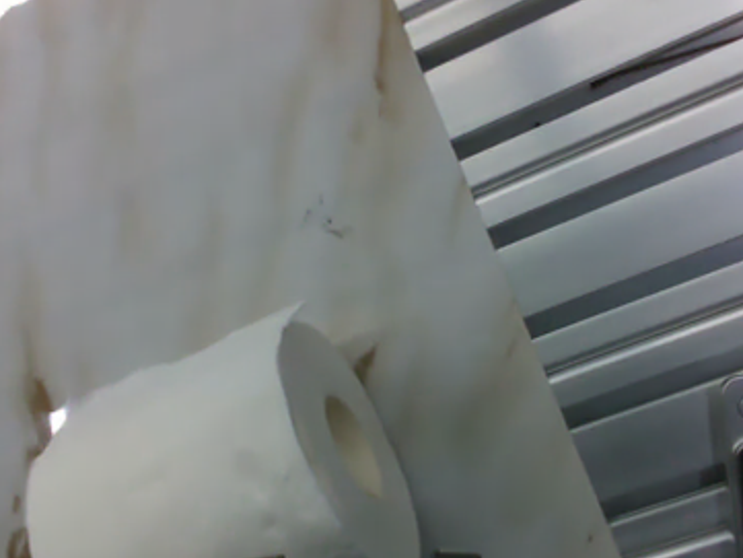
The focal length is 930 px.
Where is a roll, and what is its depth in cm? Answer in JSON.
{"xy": [217, 464], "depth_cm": 30.4}
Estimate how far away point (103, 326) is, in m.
0.42
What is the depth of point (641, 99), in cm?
36.6
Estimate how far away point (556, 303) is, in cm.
37.7
